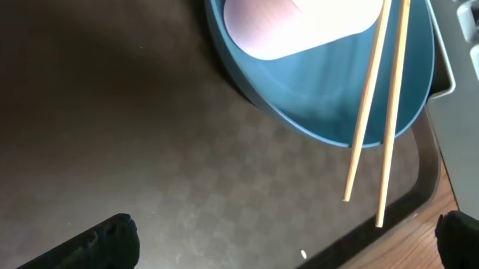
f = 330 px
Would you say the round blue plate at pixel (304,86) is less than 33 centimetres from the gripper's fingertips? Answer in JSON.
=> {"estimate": true}
